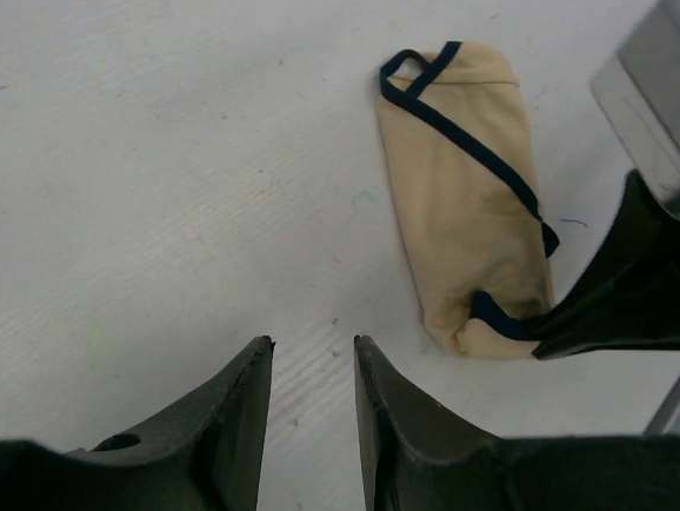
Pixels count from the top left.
* **depth order the point at 59,237 vs the underwear @ 461,204 - farther:** The underwear @ 461,204.
* **lens-to-point at 197,364 distance:** 7.6 inches.
* **the underwear @ 461,204 to the point at 238,79 straight line:** 5.2 inches.
* **distant one of the point at 238,79, the point at 227,384:** The point at 238,79.
* **measured depth of the point at 384,157:** 9.7 inches.
* **3D distance between the point at 384,157 and the point at 180,206:** 4.3 inches.
* **estimated depth of the point at 180,206:** 8.0 inches.
